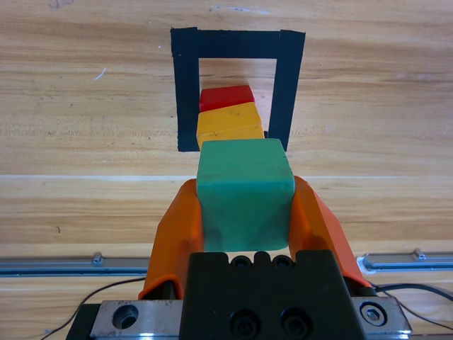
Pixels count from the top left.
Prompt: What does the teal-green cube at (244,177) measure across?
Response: 4.0 centimetres

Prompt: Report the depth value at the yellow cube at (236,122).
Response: 17.1 centimetres

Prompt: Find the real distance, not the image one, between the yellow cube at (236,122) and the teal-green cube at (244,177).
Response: 6.4 centimetres

